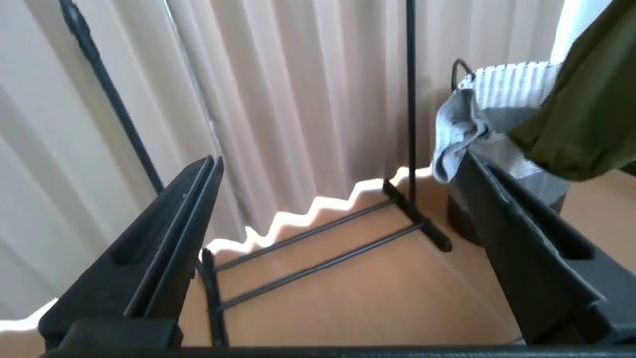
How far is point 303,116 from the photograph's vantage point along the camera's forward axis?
1105 millimetres

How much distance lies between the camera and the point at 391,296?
94.0 cm

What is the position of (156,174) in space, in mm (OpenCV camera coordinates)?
(-386, -9, 790)

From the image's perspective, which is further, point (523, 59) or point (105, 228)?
point (523, 59)

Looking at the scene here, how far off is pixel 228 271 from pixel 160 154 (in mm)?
451

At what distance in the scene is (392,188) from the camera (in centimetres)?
129.4

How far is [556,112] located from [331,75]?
61.7 centimetres

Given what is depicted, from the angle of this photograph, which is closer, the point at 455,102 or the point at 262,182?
the point at 455,102

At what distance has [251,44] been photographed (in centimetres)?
87.7

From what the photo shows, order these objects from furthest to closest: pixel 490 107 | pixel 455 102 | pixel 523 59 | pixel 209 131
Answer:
pixel 523 59
pixel 490 107
pixel 209 131
pixel 455 102

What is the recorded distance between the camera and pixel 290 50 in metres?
0.979

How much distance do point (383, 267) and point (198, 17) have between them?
2.881ft

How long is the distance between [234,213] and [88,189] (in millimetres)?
428

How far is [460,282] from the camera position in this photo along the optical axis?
936 mm

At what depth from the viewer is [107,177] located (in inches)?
37.02

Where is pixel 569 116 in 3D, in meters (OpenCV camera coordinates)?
(0.446, -0.107, 0.563)

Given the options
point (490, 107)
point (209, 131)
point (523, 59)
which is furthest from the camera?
point (523, 59)

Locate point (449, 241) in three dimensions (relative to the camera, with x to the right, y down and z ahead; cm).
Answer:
(43.2, 20.2, 103.8)

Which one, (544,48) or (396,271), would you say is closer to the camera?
(396,271)

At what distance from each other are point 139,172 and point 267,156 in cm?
39.1

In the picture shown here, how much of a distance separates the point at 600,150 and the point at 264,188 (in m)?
0.900

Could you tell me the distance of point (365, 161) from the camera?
1.306 m

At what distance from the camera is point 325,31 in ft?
3.103
